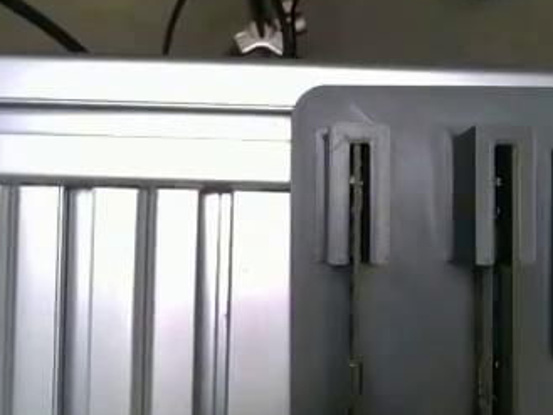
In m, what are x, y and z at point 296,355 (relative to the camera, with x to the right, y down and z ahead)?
(0.006, 0.041, 0.182)

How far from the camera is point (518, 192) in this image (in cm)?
16.2

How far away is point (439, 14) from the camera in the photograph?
105.1cm

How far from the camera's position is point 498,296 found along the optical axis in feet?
0.581

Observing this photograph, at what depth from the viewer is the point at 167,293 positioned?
0.191 meters

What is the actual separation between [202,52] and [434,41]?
1.199 ft

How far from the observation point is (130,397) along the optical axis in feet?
0.619

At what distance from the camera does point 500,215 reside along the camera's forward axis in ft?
0.548

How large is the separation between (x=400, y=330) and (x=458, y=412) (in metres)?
0.028

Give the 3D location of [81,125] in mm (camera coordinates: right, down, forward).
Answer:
(-56, -24, 193)

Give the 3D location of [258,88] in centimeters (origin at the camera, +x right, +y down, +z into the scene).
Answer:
(-0.5, -3.4, 19.3)

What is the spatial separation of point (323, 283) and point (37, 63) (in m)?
0.104

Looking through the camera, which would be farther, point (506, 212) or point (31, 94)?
point (31, 94)

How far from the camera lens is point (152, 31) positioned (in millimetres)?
1044

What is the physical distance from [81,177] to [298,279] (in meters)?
0.069

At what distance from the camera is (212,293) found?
19.2 centimetres

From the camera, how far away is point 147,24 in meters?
1.045

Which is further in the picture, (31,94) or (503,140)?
(31,94)

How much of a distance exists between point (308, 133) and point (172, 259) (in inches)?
2.09

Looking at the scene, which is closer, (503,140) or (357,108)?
(503,140)

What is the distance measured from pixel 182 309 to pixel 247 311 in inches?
0.74
